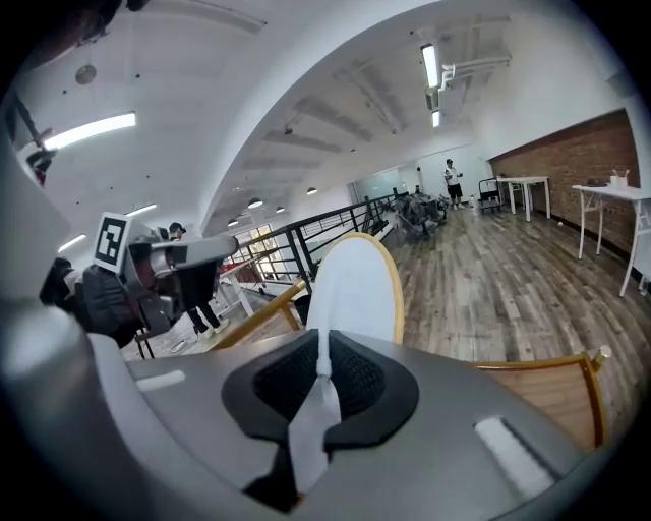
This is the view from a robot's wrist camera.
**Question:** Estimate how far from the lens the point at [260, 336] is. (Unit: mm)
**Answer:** ~1512 millimeters

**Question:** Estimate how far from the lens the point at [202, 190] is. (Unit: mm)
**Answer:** ~3114 millimeters

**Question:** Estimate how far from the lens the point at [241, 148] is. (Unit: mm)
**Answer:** ~1540 millimeters

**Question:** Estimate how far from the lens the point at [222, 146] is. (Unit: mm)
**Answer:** ~1861 millimeters

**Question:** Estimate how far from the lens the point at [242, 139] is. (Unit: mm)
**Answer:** ~1481 millimeters

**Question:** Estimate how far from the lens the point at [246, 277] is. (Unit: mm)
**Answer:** ~1903 millimeters

